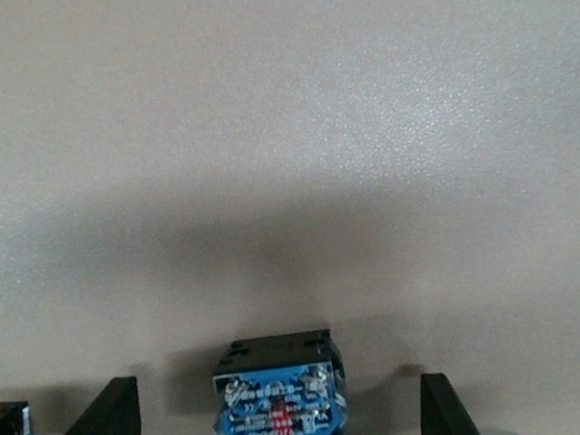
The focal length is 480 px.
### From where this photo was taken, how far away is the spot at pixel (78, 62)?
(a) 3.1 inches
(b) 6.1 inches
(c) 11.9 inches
b

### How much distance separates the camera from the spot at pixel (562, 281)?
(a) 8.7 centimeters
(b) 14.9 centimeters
b

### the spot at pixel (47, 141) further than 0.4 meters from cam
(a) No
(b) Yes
a

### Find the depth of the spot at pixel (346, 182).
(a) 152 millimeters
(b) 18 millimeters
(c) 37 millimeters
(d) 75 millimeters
a

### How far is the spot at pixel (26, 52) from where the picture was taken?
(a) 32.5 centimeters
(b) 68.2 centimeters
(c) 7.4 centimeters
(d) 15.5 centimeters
d

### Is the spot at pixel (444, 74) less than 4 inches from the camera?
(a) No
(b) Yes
a

